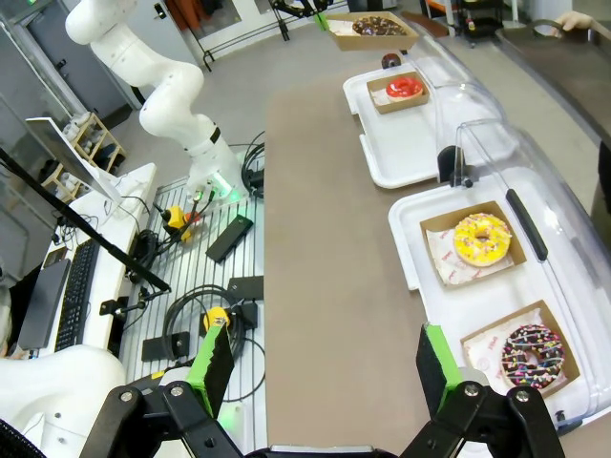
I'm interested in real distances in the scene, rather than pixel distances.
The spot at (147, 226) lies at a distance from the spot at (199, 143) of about 40 cm.
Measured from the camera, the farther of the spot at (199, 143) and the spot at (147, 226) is the spot at (147, 226).
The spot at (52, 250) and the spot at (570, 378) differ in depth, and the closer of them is the spot at (570, 378).
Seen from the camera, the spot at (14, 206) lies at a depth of 213 cm.
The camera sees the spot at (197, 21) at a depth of 355 cm.
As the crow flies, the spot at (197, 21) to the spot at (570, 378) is 461 cm.
